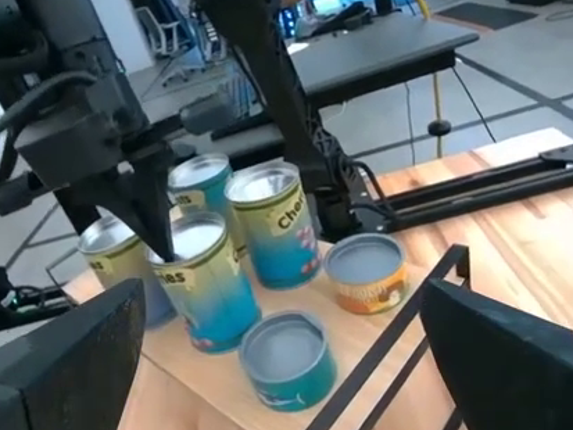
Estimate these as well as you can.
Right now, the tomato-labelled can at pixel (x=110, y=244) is 12.1in from the gripper tips.
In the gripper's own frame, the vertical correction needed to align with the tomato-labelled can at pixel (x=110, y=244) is 4.0in down.
